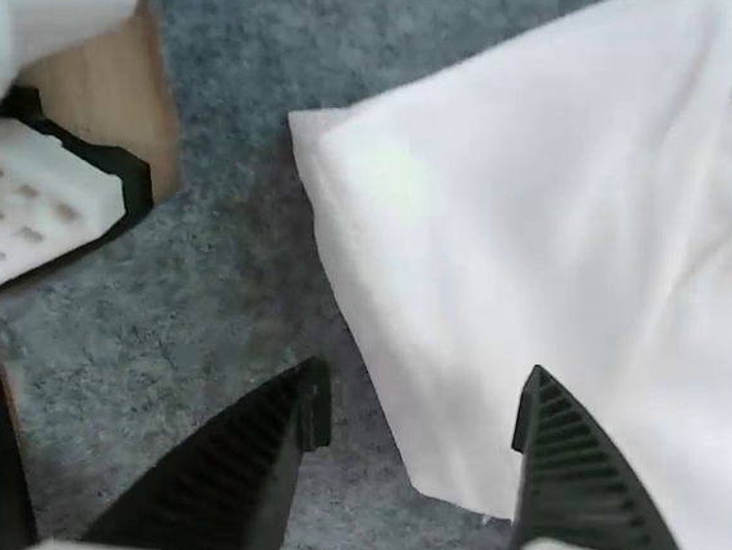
Prompt: Of point 136,389 and point 575,253, which sits deeper in the scene?
Response: Point 136,389.

Prompt: What's the distance from my viewpoint to point 133,294?
Response: Roughly 0.157 meters.

Prompt: how far is it point 341,150 to point 245,329
Response: Roughly 0.064 meters.

Prompt: camera to point 474,397 distance pls
Response: Roughly 0.150 meters.

Prompt: Which is nearer to us in this shot, point 341,150 or point 598,473?
Response: Point 598,473.

